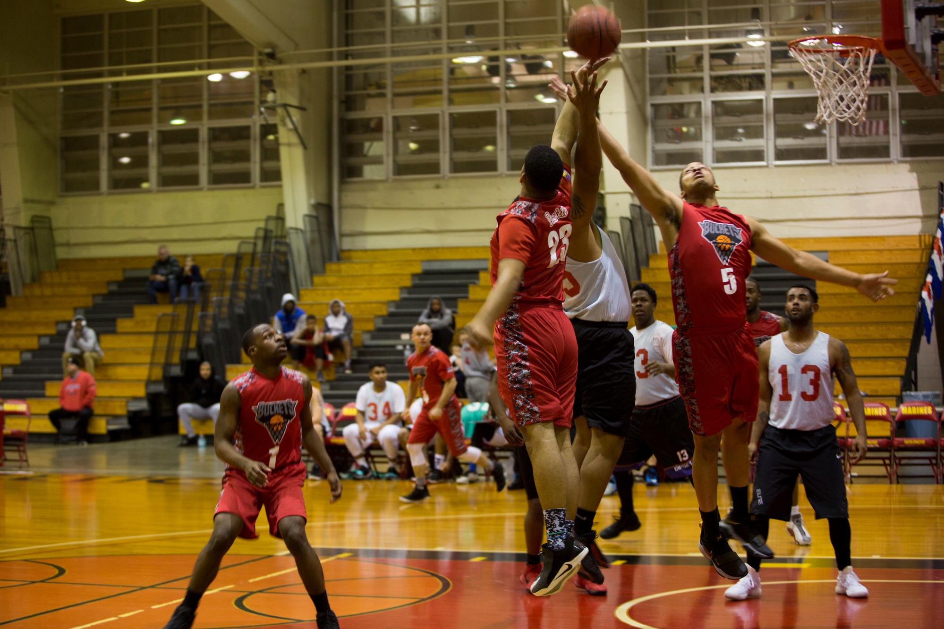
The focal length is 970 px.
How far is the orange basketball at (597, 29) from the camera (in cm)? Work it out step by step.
Endpoints: (594, 5), (594, 60)
Real size ≈ 25.8 cm
Size in pixels = 60 - 5 = 55 px
Depth = focal length × real size / size in pixels = 970 × 25.8 / 55 = 455.0 cm
